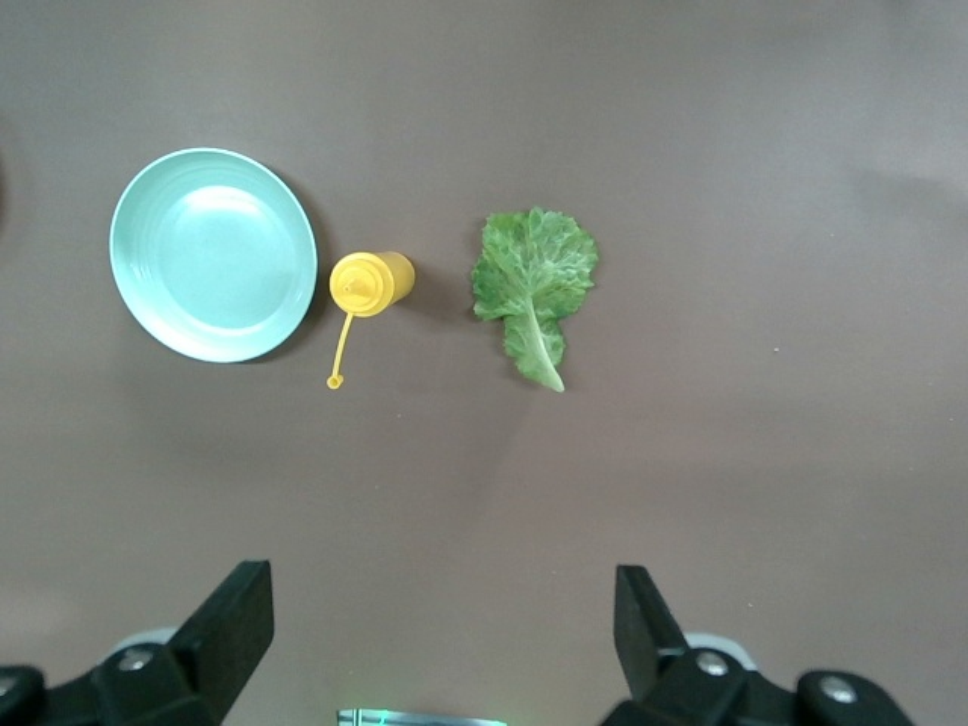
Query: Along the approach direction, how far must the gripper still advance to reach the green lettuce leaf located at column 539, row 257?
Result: 40.0 cm.
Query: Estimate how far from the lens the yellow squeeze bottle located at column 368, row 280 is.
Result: 42.1 cm.
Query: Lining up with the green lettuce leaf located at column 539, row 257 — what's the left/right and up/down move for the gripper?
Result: Right 6.3 cm; up 11.5 cm.
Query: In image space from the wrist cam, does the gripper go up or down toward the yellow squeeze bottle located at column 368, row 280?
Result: Up.
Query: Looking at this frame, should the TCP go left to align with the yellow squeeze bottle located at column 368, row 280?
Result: Yes.
